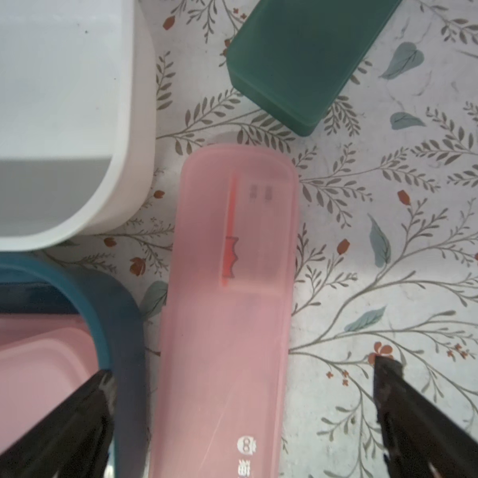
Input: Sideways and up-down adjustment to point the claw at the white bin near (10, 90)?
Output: 16.8 cm to the left; 8.8 cm up.
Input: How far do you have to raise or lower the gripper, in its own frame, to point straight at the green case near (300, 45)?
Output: 11.1 cm up.
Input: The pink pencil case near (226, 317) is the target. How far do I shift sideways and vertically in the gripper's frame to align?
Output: 1.3 cm to the left; 2.9 cm down.
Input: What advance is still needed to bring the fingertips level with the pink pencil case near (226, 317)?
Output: Roughly 6.3 cm.
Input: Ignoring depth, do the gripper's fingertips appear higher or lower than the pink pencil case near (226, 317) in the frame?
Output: Lower.
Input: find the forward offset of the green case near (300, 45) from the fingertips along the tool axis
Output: Roughly 13.3 cm.
